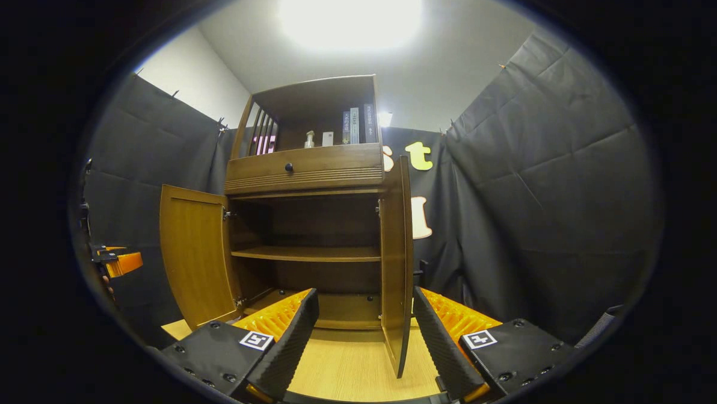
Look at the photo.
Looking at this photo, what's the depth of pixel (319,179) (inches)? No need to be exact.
22 in
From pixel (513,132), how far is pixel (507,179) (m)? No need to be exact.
0.25 m
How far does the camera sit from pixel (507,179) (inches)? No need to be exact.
27 in
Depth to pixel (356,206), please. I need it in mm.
959 mm
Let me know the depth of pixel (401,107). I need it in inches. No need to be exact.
65 in
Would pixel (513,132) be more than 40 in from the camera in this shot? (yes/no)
No
